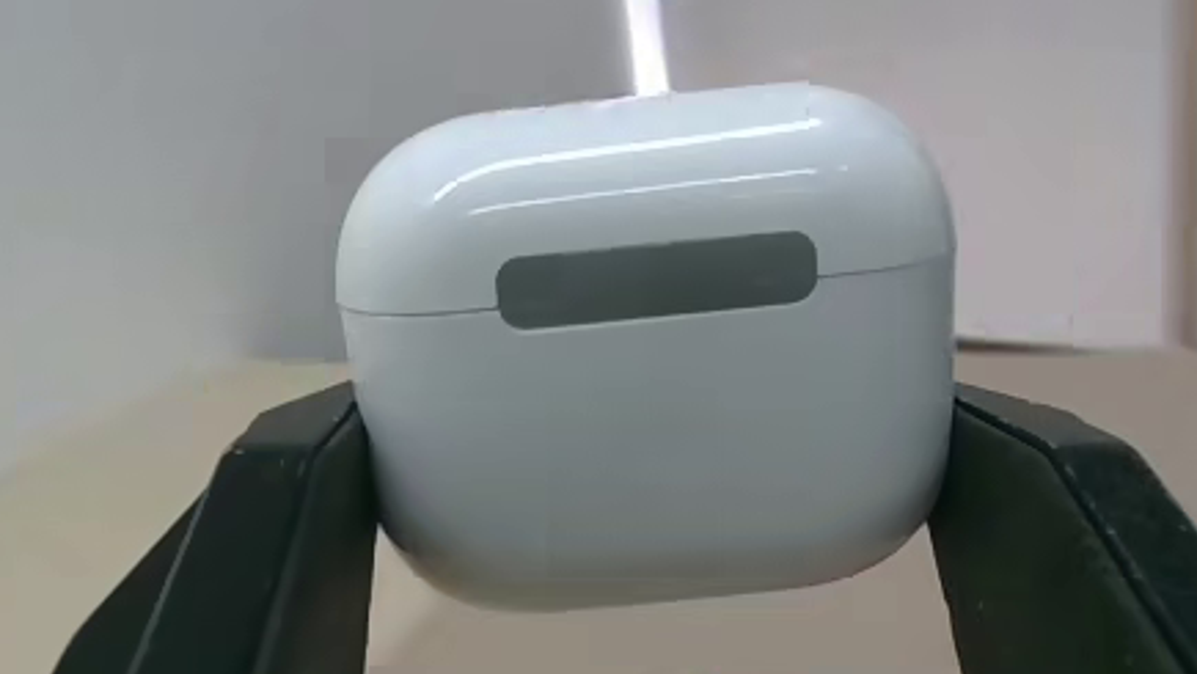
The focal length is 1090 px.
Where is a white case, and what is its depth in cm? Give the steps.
Location: (650, 323)
Opposite edges: (354, 378), (951, 318)
Size in the image = √((951 - 354)² + (378 - 318)²) = 600 px
Physical size ≈ 4.8 cm
Depth = focal length · physical size / size in the image = 1090 · 4.8 / 600 = 8.7 cm
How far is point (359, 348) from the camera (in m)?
0.087
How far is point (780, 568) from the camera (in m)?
0.090
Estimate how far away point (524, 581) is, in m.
0.090
